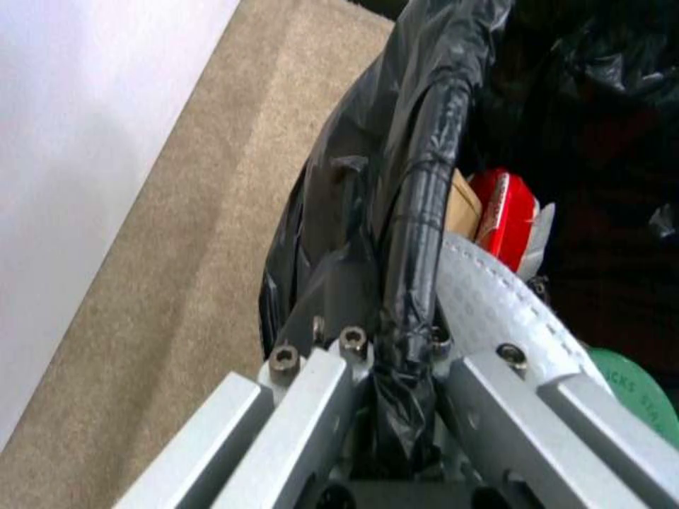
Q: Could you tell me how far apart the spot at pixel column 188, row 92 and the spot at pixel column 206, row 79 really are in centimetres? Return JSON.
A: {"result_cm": 5.7}
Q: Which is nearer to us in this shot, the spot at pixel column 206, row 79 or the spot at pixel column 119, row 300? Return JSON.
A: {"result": "spot at pixel column 119, row 300"}
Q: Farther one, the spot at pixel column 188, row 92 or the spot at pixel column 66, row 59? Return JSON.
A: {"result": "spot at pixel column 188, row 92"}
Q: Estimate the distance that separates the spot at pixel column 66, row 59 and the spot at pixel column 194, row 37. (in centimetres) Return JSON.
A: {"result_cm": 26.5}
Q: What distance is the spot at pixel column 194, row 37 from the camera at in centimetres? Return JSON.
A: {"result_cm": 54.2}
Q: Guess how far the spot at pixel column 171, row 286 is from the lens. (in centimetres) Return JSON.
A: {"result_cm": 45.2}
